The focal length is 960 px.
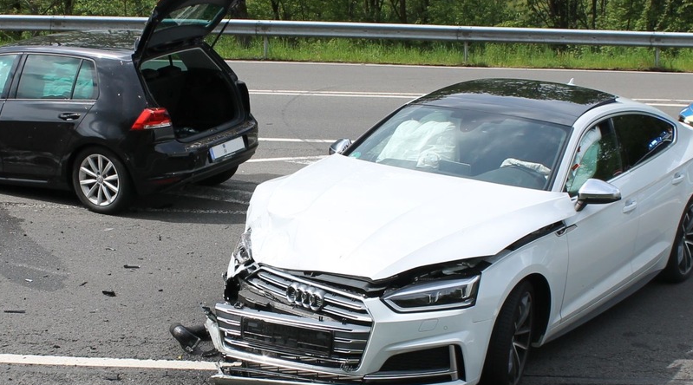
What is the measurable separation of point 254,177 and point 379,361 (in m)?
5.83

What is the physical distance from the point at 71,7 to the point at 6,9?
251cm

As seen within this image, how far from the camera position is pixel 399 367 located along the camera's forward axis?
15.6ft

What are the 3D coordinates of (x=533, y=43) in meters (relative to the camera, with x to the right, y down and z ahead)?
(4.03, -3.21, 20.97)

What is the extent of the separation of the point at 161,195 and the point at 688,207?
16.3ft

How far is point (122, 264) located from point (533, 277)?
11.2ft

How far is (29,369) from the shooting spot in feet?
17.6

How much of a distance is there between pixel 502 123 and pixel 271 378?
251 cm

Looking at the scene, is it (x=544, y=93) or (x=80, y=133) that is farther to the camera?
(x=80, y=133)

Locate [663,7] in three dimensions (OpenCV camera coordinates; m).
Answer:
(10.74, -6.29, 33.24)

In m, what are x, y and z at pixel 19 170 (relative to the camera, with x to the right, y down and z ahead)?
(-3.11, -0.21, 9.02)

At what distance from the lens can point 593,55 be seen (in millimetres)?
21613

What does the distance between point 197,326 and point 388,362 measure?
1621 mm

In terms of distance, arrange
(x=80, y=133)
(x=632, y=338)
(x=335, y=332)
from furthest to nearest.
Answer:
(x=80, y=133)
(x=632, y=338)
(x=335, y=332)

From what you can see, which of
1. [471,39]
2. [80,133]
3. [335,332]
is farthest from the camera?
[471,39]

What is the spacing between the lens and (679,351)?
19.7 feet

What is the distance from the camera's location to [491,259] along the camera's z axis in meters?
4.98

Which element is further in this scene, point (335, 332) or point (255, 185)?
point (255, 185)

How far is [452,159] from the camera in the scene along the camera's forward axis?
6.23 meters

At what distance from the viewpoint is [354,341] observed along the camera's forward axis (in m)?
4.71

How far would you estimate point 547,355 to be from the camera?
19.2ft

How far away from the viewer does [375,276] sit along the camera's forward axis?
4759mm
